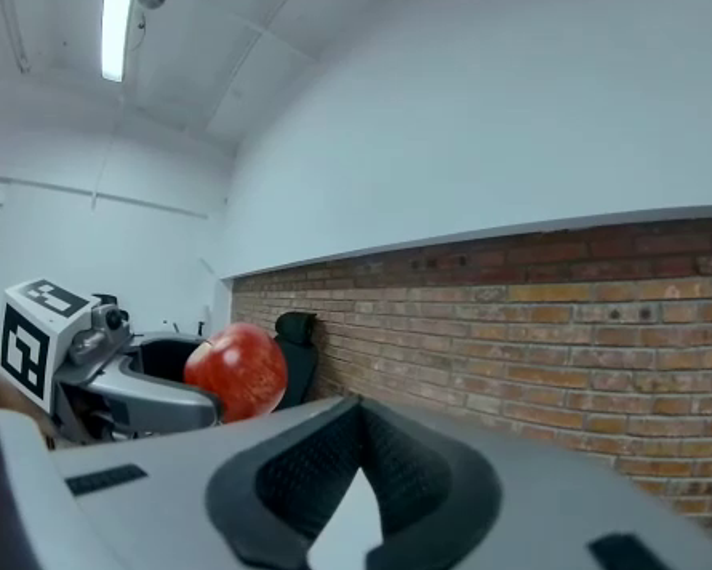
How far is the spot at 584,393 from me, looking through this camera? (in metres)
Close to 0.445 metres.
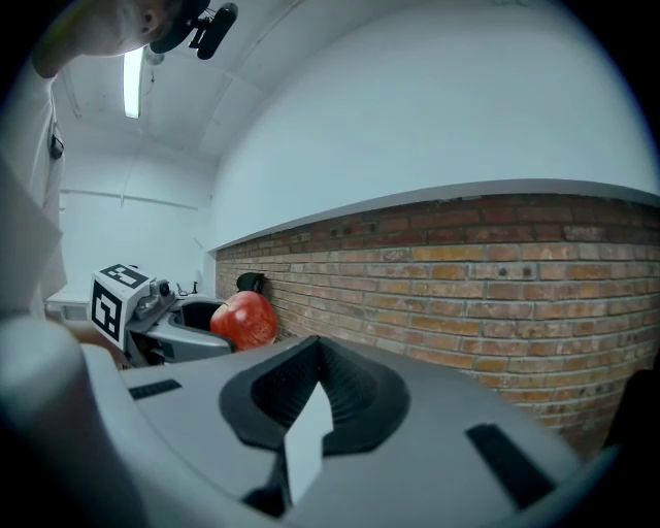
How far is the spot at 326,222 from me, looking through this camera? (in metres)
Close to 0.747 metres.
